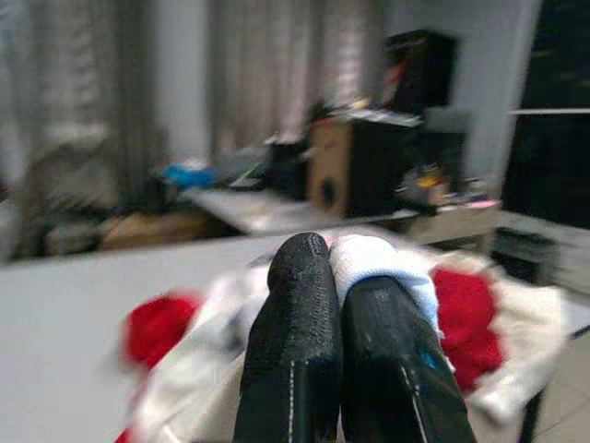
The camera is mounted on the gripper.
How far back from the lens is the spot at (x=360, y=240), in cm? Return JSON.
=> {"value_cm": 8.7}
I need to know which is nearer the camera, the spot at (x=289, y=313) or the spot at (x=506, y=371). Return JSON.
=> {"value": "spot at (x=289, y=313)"}
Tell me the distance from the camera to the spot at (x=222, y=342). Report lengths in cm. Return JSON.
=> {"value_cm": 40.5}
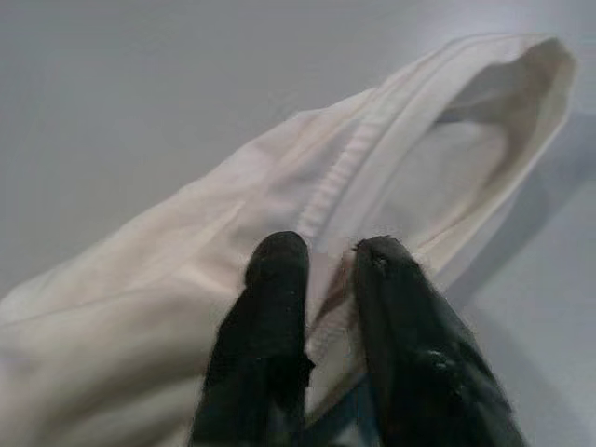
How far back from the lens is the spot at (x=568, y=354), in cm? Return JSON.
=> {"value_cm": 9.7}
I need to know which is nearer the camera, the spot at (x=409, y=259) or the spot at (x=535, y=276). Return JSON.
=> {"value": "spot at (x=409, y=259)"}
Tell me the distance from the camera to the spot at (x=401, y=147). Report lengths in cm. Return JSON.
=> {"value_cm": 10.7}
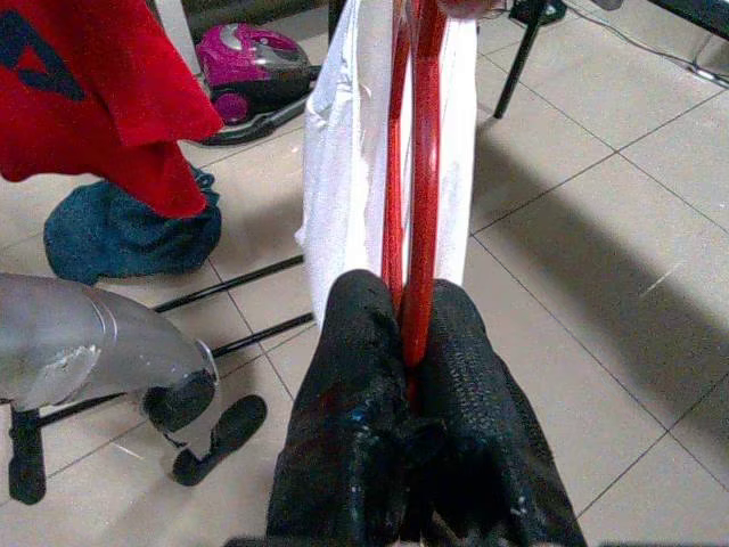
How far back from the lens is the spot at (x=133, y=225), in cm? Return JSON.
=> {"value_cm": 99.1}
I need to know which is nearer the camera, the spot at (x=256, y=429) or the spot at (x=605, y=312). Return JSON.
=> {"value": "spot at (x=256, y=429)"}
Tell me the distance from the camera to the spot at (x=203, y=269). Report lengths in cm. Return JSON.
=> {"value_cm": 100.4}
